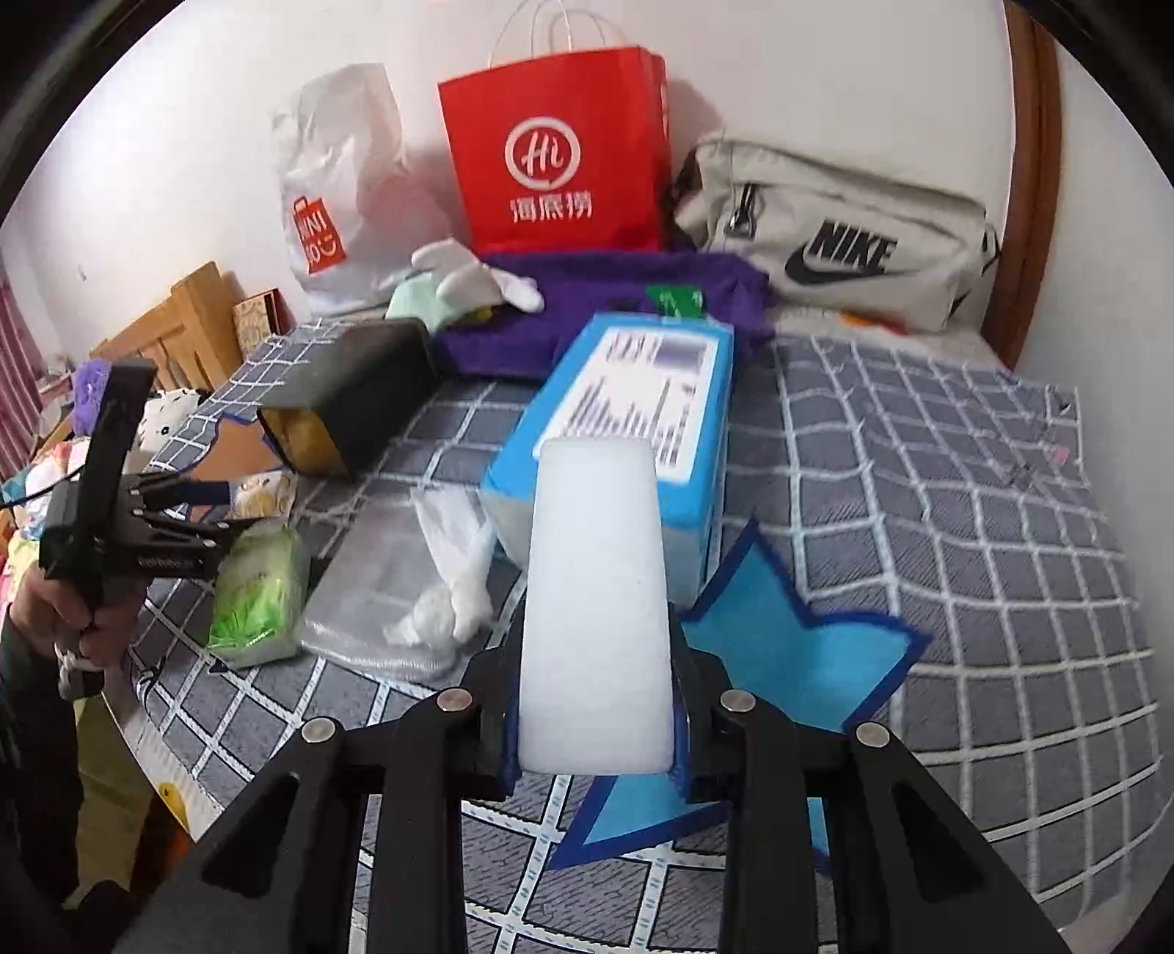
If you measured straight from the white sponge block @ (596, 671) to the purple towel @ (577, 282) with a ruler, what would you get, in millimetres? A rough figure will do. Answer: 451
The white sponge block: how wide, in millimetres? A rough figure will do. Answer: 29
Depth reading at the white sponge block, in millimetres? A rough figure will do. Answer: 81
